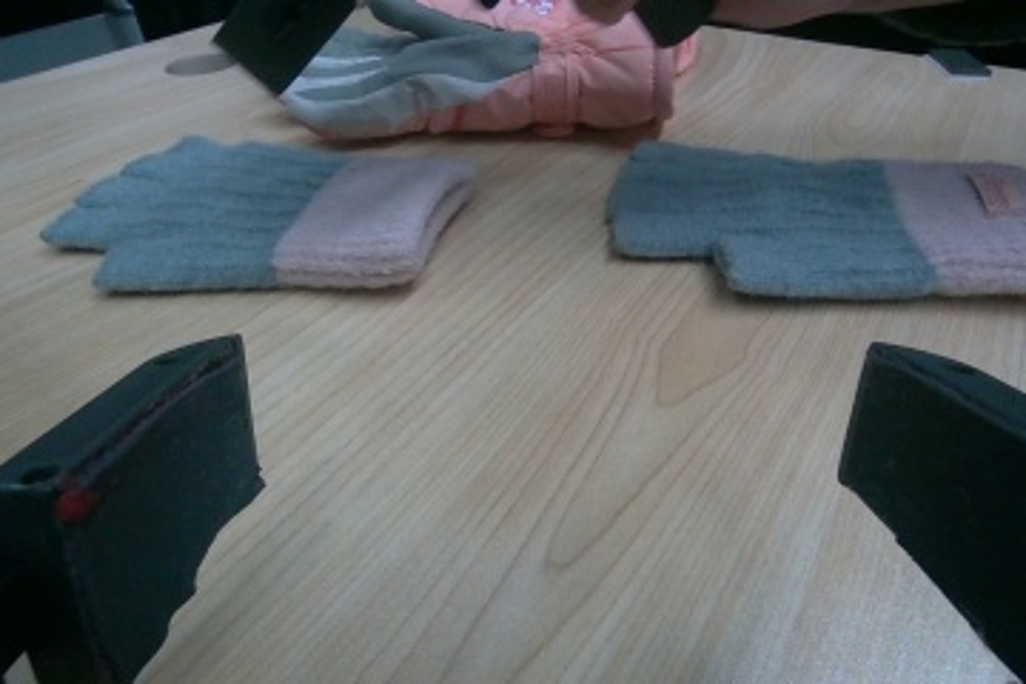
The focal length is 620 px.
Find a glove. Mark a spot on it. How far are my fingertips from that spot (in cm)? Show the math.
Where the fingertips would meet: at (546, 378), depth ≈ 11.2 cm
Glove: at (215, 218), depth ≈ 23.5 cm
Forward = object depth − fingertip depth = 23.5 − 11.2 = 12.3 cm
Right of the fingertips ≈ -11.5 cm
Down from the fingertips ≈ -5.4 cm
Distance = √(forward² + right² + down²) = √(12.3² + (-11.5)² + (-5.4)²) = 17.7 cm
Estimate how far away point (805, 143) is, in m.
0.295
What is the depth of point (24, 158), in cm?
30.9
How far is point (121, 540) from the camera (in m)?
0.063
